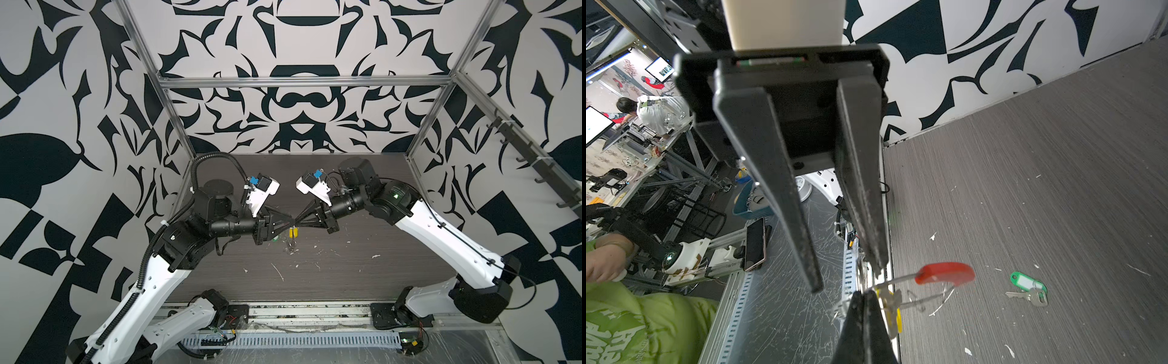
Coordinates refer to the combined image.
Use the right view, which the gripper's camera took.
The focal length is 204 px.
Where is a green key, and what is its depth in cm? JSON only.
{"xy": [1027, 286], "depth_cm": 34.0}
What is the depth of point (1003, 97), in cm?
63.2
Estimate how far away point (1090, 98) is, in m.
0.460
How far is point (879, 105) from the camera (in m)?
0.099
